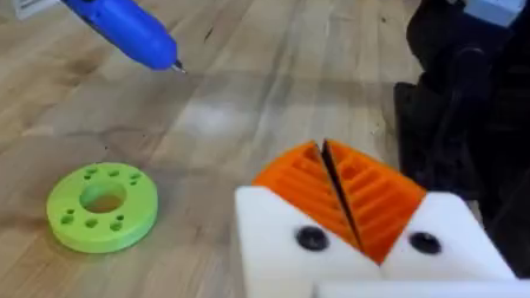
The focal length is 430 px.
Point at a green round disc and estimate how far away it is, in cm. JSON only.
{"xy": [103, 196], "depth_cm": 37.5}
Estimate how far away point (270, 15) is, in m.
0.747
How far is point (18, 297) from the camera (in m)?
0.300
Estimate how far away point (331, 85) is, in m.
0.568
